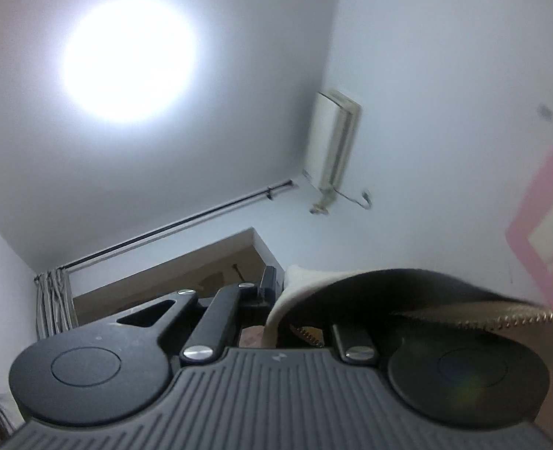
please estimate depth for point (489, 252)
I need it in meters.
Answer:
Around 1.132 m
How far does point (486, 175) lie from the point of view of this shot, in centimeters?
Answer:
Around 103.7 cm
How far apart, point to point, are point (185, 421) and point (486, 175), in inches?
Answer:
Around 57.8 in
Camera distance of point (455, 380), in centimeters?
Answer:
Around 4.5 cm
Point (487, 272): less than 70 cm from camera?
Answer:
No
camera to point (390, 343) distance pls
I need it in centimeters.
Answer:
Around 6.5 cm
